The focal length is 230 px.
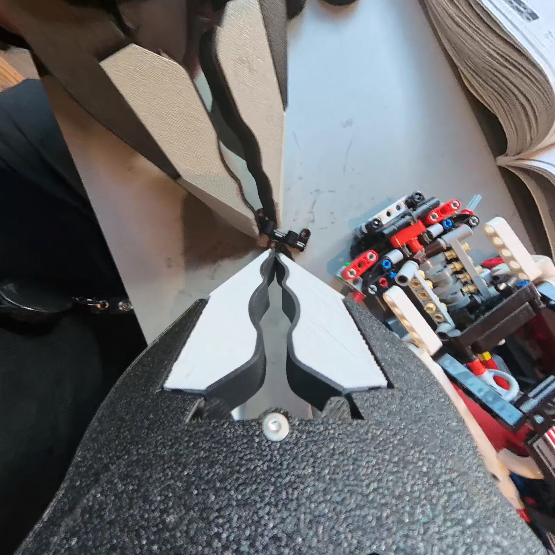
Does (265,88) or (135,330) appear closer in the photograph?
(265,88)

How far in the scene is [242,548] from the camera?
0.037 metres

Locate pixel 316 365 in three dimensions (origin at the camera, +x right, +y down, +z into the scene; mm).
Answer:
(12, 26, 69)

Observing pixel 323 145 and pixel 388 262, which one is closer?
pixel 388 262

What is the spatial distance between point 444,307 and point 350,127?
13.8 centimetres

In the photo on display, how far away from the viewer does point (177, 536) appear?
0.038m

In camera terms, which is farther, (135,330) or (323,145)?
(135,330)

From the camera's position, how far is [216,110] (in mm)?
136

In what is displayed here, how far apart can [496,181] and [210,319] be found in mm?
232

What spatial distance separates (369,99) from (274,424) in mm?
213

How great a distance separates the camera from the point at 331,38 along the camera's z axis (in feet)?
0.552

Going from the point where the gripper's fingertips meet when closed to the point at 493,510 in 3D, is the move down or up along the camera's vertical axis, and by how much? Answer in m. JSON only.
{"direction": "down", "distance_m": 0.057}

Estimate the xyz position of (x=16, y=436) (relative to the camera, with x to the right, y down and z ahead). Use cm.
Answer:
(-14.2, 8.6, 12.6)

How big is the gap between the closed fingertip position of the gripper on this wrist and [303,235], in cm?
2.4

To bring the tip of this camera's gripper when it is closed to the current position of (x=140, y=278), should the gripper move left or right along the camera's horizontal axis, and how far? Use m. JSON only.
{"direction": "left", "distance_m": 0.090}

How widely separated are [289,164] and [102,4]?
111mm

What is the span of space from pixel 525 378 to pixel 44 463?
29.4 cm

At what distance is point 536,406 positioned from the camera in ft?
0.340

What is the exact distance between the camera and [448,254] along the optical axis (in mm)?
141

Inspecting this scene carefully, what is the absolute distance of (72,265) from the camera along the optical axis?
0.572 ft

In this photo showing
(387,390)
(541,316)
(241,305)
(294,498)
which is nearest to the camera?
(294,498)

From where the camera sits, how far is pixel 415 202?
0.145 m

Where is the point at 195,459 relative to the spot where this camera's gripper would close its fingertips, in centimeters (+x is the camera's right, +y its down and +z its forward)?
(-1.6, 5.0, -10.6)

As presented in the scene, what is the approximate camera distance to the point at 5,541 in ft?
0.415

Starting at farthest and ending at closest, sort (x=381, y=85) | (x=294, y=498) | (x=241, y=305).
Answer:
(x=381, y=85), (x=241, y=305), (x=294, y=498)

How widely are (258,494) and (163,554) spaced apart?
0.016m

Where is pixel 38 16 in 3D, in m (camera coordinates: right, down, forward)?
(-0.068, -0.074, 0.066)
